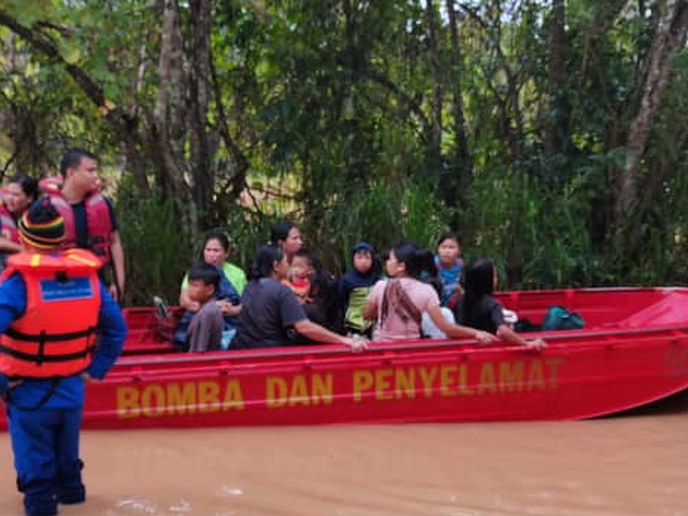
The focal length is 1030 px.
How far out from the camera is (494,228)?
29.9 ft

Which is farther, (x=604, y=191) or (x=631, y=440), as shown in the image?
(x=604, y=191)

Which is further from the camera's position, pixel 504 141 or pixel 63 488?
pixel 504 141

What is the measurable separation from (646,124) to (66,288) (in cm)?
664

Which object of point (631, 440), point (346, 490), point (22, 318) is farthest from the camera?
point (631, 440)

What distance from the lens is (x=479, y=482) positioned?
484 centimetres

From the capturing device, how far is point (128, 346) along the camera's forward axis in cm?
674

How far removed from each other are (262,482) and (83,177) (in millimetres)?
1932

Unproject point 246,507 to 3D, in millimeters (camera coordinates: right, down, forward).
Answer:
(-420, 1074, 4421)

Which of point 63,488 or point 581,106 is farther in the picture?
point 581,106

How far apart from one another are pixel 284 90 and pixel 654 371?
499 cm

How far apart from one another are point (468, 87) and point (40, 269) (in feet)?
22.7

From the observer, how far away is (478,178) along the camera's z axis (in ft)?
31.1

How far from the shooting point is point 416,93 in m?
10.1

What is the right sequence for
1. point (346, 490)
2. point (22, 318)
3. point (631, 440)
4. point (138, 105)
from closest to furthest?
point (22, 318) < point (346, 490) < point (631, 440) < point (138, 105)

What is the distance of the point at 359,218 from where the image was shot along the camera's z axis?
351 inches

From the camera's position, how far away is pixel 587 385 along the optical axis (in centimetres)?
599

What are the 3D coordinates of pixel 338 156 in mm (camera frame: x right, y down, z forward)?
(-48, -956, 9728)

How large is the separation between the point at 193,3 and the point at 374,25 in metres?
1.76

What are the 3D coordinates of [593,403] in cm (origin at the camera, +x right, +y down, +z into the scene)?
(146, 86, 605)

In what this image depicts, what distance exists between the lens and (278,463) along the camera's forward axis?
5.07 meters

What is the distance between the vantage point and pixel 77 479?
171 inches

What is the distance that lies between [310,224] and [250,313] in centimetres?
380
